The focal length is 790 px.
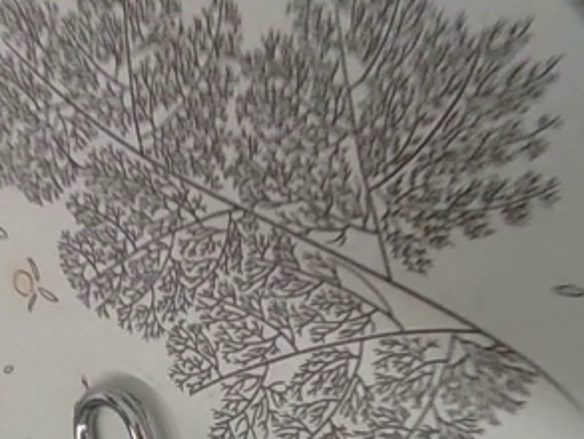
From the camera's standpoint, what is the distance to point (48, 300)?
162 millimetres

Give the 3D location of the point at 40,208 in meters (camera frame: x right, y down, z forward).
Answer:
(-0.053, -0.002, 0.159)

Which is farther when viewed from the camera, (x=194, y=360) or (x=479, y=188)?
(x=194, y=360)

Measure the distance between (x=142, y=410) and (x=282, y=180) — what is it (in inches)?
2.20

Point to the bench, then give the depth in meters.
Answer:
(323, 46), 0.132 meters

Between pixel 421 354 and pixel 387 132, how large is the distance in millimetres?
36

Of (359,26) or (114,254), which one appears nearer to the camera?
(359,26)

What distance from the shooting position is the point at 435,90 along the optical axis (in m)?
0.126

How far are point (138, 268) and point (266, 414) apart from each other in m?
0.037

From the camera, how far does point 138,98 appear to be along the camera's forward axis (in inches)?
5.78

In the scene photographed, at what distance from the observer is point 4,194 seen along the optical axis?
0.163m

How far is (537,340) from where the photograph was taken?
0.124 metres

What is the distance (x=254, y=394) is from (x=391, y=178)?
1.85 inches

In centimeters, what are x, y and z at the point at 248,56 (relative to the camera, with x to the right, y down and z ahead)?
(-0.8, -2.8, 13.7)

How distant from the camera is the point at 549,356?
0.406 feet

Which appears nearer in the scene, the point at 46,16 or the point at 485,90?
the point at 485,90

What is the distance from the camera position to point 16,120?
6.28 inches

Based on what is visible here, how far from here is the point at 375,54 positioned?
0.129m
